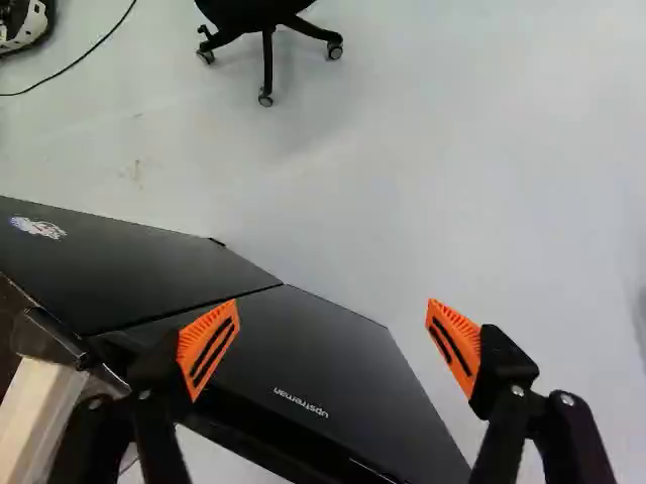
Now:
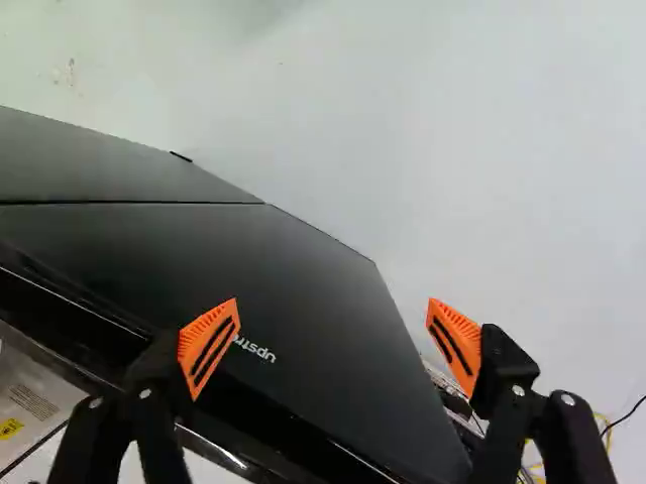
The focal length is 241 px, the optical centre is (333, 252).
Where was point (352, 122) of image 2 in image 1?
[360, 220]
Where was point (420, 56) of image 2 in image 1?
[413, 175]
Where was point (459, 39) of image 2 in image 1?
[443, 164]
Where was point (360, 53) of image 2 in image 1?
[367, 172]
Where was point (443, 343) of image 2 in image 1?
on the gripper
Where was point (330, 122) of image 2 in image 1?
[342, 220]
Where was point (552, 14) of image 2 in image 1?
[516, 146]
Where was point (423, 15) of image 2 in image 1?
[415, 147]
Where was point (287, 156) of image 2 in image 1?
[305, 245]
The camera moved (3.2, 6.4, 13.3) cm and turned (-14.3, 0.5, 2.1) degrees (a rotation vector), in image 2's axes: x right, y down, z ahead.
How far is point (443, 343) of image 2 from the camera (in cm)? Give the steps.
Match in image 1: it moves with the camera, so can't triangulate
Estimated depth ≈ 15.5 cm
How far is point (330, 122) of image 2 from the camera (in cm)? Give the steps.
Match in image 1: (342, 220)
Lens distortion: small
With the camera's turn undone = (342, 220) rotated by (14.3, -0.5, -2.1) degrees = (338, 155)
Parallax in y = 155 − 122 = 33 px
Pixels from centre = 155 − 252 = -97 px
Depth = (focal length × move down − pixels from centre × move ahead) ÷ parallax = (241 × 6.4 − (-97) × 13.3) ÷ 33 = (1542.4 − (-1290.1)) ÷ 33 = 2832.5 ÷ 33 = 85.8 cm
